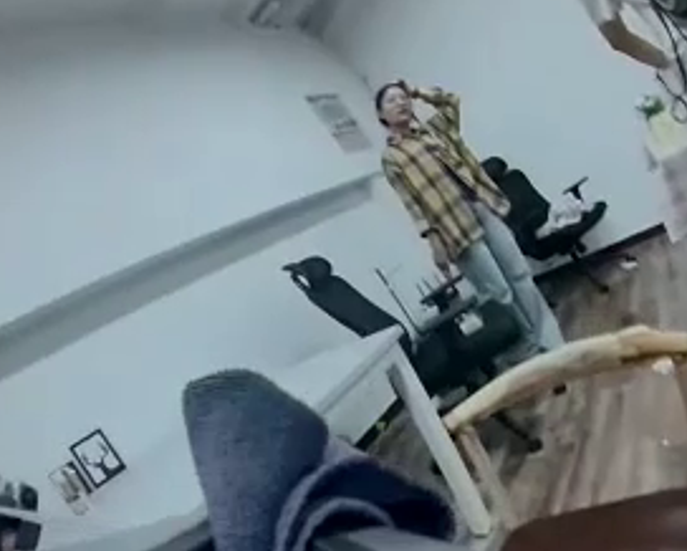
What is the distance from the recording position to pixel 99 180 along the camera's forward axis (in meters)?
1.514

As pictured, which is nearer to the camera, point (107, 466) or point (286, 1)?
point (107, 466)

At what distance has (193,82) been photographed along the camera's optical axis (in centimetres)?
213.3

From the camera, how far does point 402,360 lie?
42.01 inches

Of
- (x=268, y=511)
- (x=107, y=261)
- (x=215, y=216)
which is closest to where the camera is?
(x=268, y=511)

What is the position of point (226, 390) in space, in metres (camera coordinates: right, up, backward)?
(-0.030, -0.030, -0.093)

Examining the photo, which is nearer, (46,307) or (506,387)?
(506,387)

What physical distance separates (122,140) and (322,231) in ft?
4.248

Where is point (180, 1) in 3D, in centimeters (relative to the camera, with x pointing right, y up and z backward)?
(-99.3, 187.8, -218.3)

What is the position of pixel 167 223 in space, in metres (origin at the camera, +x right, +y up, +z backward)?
(-0.803, 0.259, -1.660)

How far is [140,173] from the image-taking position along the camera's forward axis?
1.668m

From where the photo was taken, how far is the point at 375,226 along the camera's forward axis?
2.863 metres

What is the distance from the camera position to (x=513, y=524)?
23.23 inches

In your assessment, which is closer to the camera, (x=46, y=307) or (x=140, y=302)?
(x=46, y=307)

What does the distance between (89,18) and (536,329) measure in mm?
3041

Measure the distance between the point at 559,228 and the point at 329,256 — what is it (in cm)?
151.5

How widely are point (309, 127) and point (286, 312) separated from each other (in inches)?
54.74

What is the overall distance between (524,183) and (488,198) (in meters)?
1.173

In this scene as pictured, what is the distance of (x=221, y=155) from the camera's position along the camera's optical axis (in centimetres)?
204.1

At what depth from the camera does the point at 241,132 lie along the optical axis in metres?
2.214

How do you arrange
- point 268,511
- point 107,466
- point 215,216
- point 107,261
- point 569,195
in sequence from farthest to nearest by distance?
point 569,195, point 215,216, point 107,261, point 107,466, point 268,511

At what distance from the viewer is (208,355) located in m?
1.657

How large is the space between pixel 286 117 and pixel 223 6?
1.009 metres
